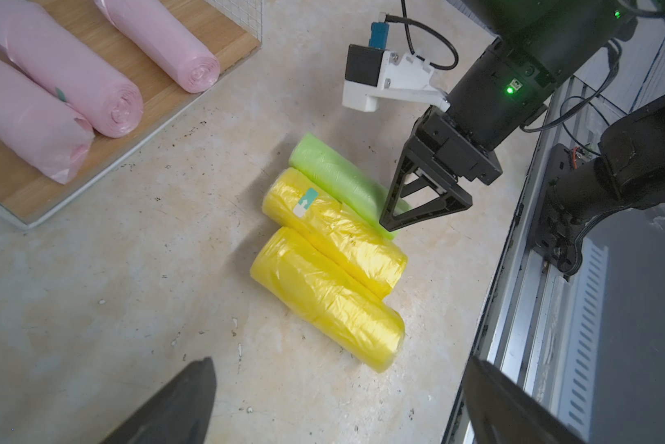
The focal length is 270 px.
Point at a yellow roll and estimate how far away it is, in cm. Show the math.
Position in the image: (304, 279)
Endpoints: (264, 247), (396, 353)
Span in the image = sqrt((396 - 264)^2 + (353 - 247)^2) = 169 px
Actual span: about 12.9 cm
Depth = focal length * actual span / span in the image = 270 * 12.9 / 169 = 20.6 cm
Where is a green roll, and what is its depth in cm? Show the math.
Position in the image: (315, 159)
Endpoints: (296, 145), (382, 209)
Span in the image = sqrt((382 - 296)^2 + (209 - 145)^2) = 107 px
Actual span: about 9.9 cm
Depth = focal length * actual span / span in the image = 270 * 9.9 / 107 = 25.0 cm
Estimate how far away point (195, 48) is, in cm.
26.3
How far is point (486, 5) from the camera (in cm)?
15.2
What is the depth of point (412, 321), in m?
0.276
